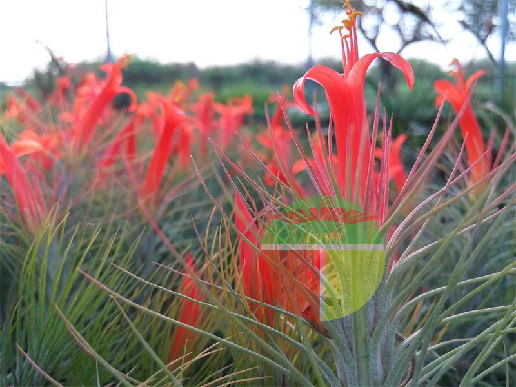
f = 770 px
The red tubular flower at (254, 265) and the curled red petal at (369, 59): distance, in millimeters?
About 64mm.

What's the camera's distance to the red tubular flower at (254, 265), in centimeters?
About 21.3cm.

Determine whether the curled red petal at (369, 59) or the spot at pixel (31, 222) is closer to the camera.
The curled red petal at (369, 59).

